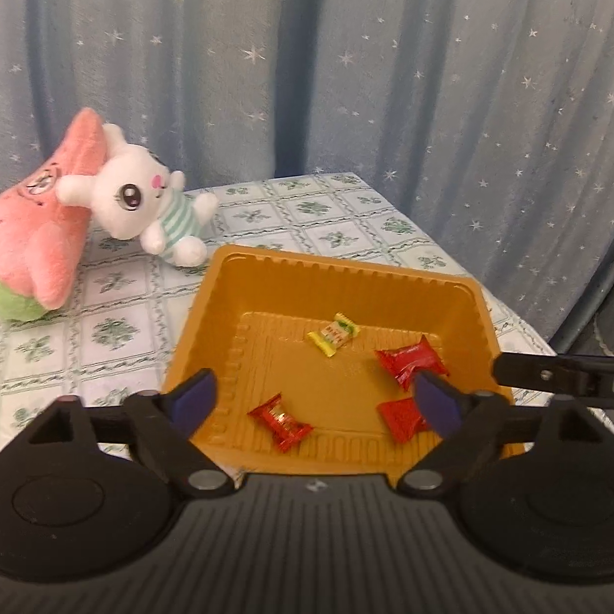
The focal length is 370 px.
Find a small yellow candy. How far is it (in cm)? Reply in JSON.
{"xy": [333, 333], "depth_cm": 36.4}
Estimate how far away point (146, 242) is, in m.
0.380
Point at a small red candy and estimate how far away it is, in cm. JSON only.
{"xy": [280, 422], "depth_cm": 28.5}
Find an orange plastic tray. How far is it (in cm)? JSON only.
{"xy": [340, 273], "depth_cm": 36.1}
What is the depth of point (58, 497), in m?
0.045
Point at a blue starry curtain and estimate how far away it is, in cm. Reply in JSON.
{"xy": [375, 71], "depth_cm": 58.9}
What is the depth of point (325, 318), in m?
0.388
